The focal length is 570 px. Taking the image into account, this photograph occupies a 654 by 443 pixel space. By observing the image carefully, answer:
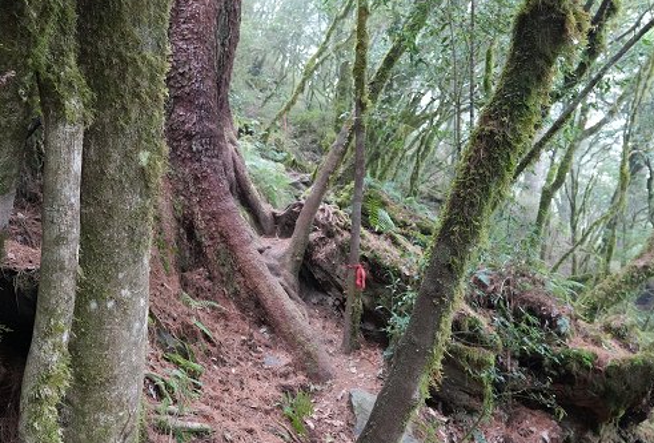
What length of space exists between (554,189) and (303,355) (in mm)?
6052

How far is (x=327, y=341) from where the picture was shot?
238 inches

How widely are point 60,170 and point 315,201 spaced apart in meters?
3.80

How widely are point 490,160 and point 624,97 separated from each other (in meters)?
8.29

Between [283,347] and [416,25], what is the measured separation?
10.8 ft

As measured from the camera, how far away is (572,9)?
132 inches

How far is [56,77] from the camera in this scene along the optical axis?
8.05 ft

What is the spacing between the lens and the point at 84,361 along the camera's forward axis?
2.62 meters

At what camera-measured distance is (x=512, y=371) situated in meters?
6.03

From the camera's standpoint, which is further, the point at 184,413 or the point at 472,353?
the point at 472,353

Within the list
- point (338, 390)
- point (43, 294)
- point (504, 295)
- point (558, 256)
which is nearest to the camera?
point (43, 294)

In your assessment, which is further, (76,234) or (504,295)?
(504,295)

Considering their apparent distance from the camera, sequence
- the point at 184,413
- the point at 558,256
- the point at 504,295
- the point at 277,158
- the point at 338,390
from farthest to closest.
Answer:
the point at 558,256 → the point at 277,158 → the point at 504,295 → the point at 338,390 → the point at 184,413

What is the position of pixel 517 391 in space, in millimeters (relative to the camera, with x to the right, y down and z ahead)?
(2009, 1813, 6029)

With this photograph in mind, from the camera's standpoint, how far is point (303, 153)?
468 inches

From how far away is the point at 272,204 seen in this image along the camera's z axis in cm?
736

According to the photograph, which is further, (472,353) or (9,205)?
(472,353)

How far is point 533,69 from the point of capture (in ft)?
11.0

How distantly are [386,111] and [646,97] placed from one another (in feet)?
28.4

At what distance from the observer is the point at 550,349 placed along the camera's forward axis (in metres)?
6.13

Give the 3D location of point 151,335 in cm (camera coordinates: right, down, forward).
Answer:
(-134, 87, 423)

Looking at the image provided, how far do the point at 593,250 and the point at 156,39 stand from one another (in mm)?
12412

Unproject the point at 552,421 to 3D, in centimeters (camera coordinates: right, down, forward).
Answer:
(244, 218, 619)
